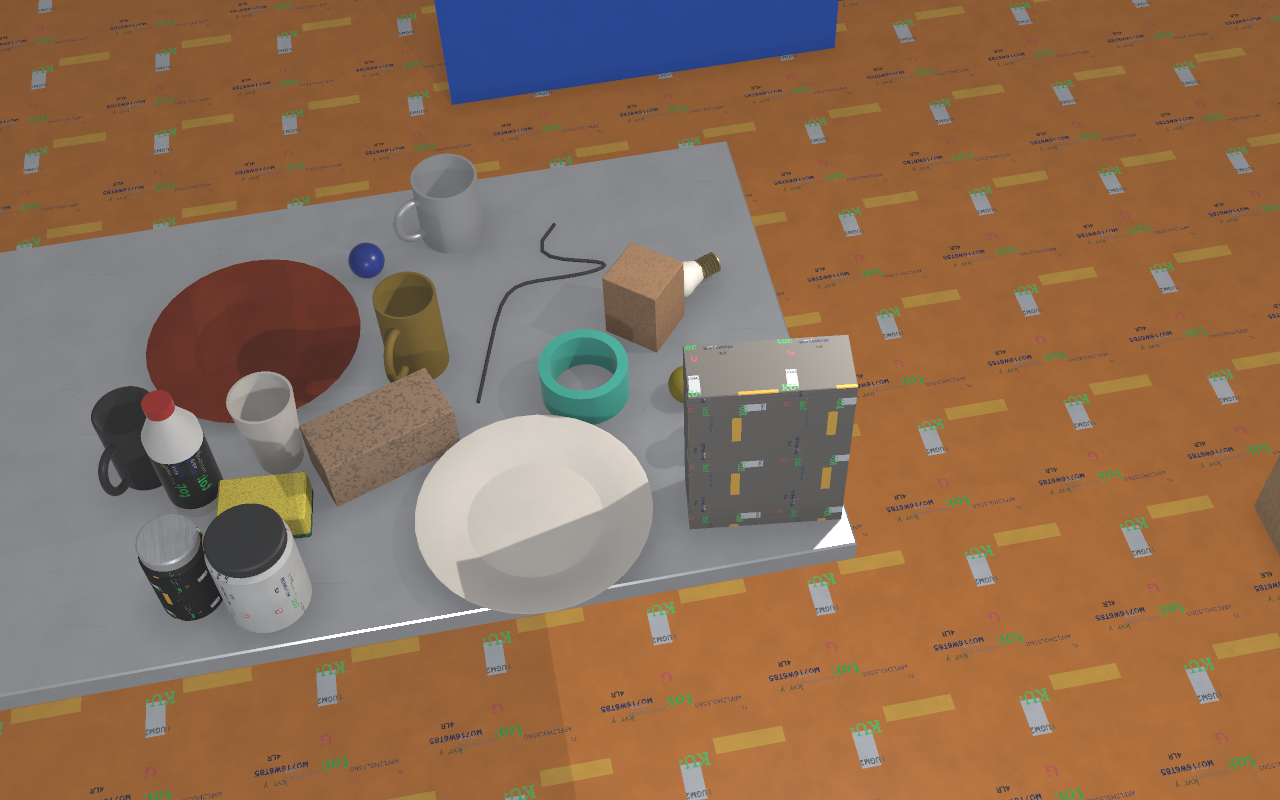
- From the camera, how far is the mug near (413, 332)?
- ~1.67 m.
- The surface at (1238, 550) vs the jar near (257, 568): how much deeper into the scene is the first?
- ~1.17 m.
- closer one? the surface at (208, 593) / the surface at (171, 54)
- The surface at (208, 593).
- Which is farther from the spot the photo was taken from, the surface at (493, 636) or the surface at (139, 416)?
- The surface at (493, 636).
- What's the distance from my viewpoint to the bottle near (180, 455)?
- ~1.55 m.
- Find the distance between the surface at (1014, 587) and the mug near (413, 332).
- ~1.34 m.
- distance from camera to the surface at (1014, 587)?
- ~2.60 m.
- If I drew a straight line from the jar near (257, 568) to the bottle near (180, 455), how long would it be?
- ~0.18 m.
